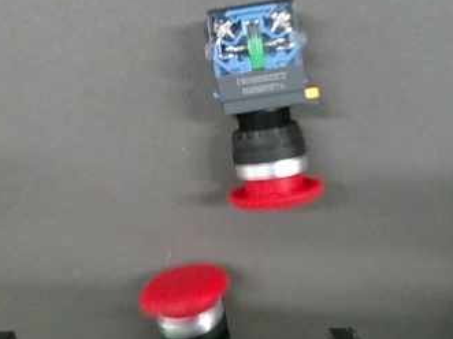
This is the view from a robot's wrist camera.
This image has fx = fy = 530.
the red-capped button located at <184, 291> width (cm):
4
